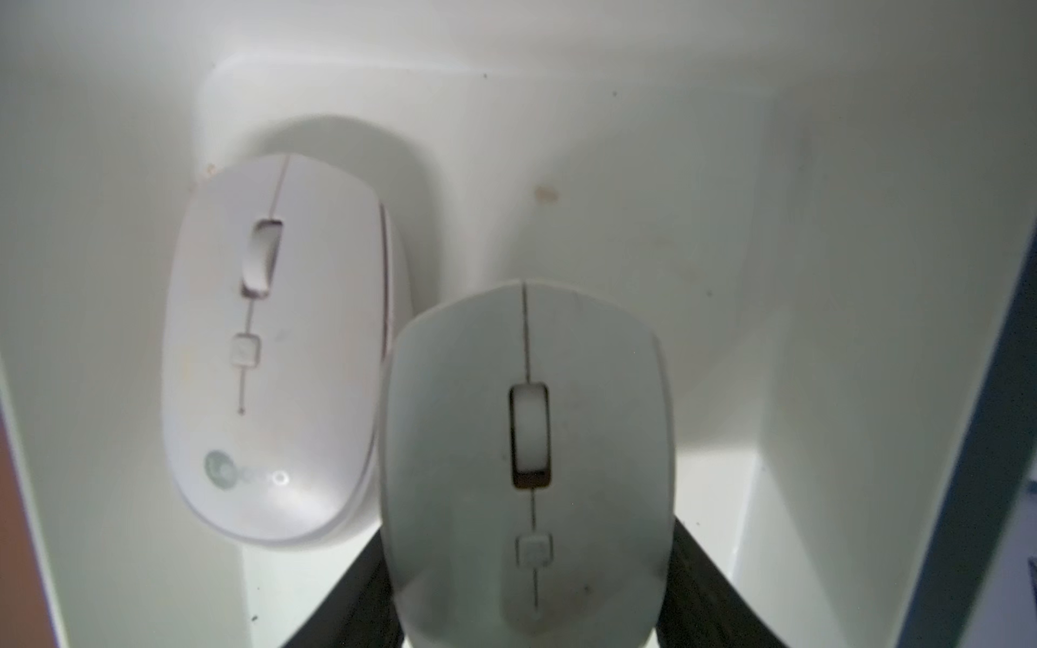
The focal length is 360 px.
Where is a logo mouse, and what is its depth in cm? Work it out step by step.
Position in the image: (269, 348)
Endpoints: (239, 542), (305, 156)
Apparent size = sqrt((305 - 239)**2 + (542 - 156)**2) = 392 px
Real size ~ 8.9 cm
Distance from the camera = focal length * real size / apparent size = 360 * 8.9 / 392 = 8.2 cm
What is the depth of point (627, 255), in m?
0.10
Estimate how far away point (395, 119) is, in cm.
9.6
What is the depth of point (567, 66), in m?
0.09
